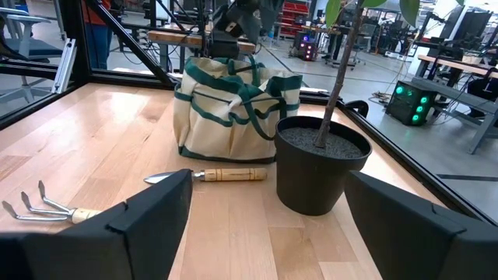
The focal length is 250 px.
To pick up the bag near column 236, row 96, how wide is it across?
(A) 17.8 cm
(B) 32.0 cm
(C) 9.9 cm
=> (A) 17.8 cm
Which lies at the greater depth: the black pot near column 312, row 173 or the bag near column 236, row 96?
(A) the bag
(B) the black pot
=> (A) the bag
